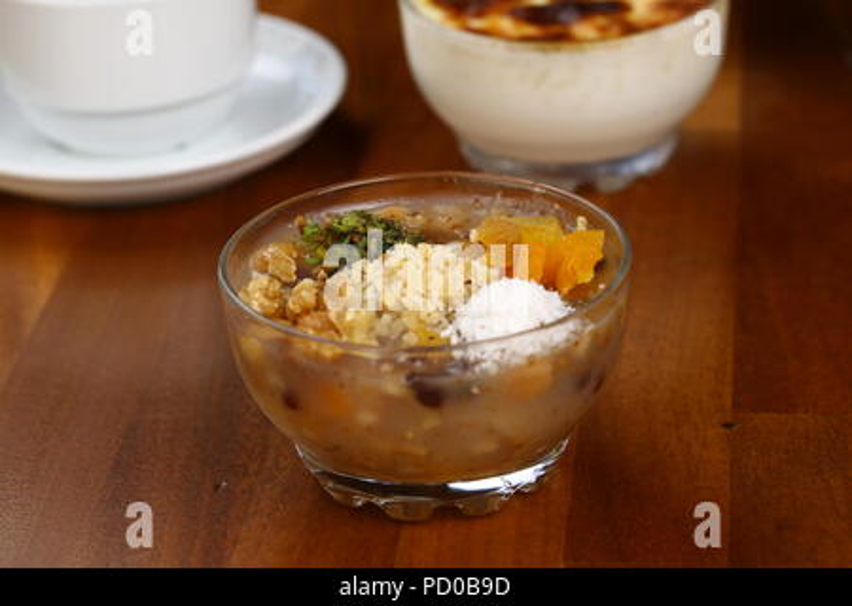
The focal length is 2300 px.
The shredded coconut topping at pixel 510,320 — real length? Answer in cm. 3.4 centimetres.
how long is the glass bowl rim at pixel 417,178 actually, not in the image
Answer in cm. 10.5 centimetres.
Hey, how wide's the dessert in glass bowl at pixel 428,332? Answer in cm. 9.6 centimetres.
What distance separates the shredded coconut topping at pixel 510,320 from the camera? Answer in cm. 55.5 centimetres.
